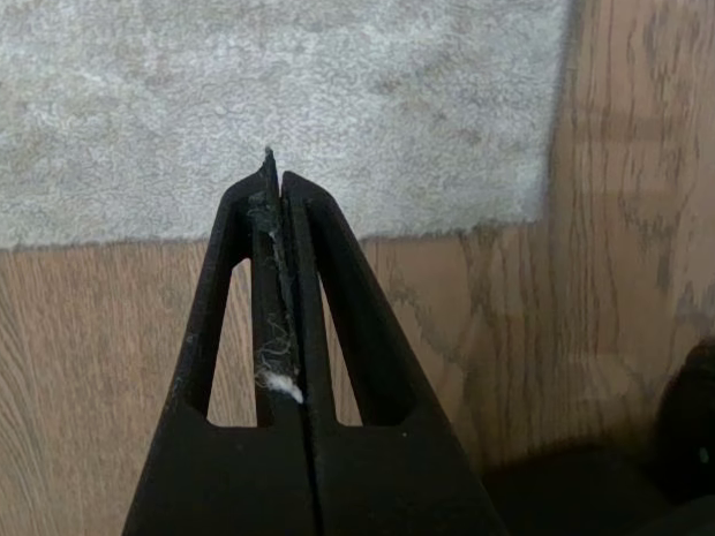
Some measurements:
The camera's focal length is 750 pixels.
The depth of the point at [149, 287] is 19.8 in.
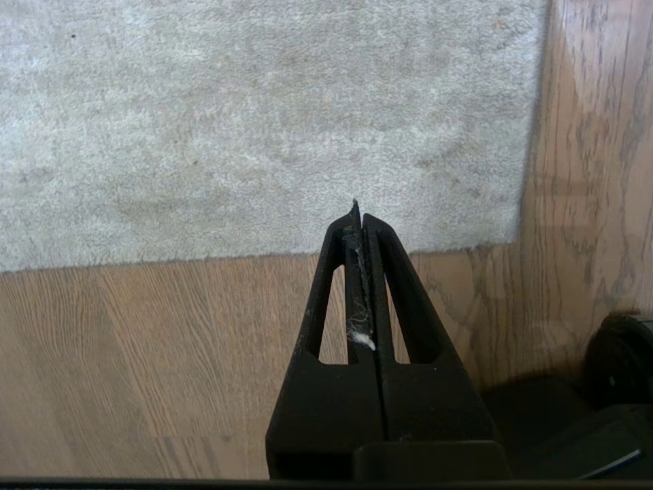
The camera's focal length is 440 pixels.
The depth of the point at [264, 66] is 16.4 in.
